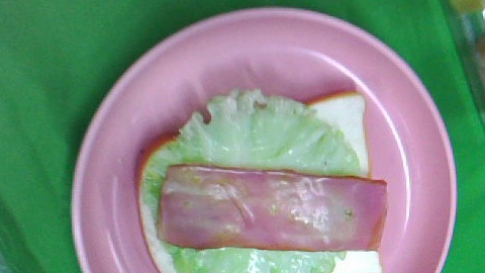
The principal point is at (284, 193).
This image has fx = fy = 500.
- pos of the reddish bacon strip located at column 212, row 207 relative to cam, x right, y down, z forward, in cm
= (-3.7, 0.8, 25.9)
